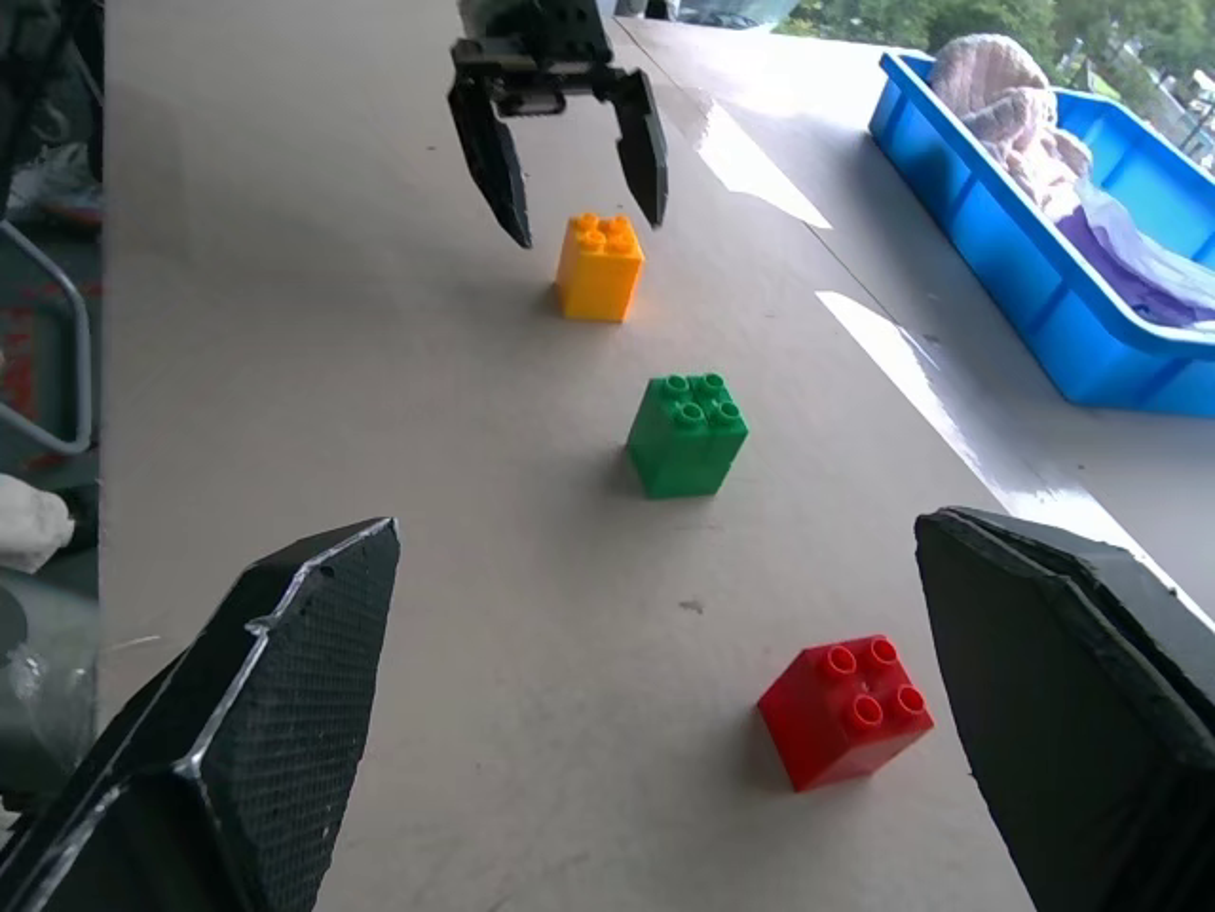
To set a block down between the red cube located at 841,711 and the yellow-orange brick located at 600,255 in the image, which side of the red cube located at 841,711 should it go on, right or left?
Answer: Left
Using column numbers that increase to the right, is the column of the yellow-orange brick located at 600,255 the bigger number compared with the red cube located at 841,711?
Answer: No
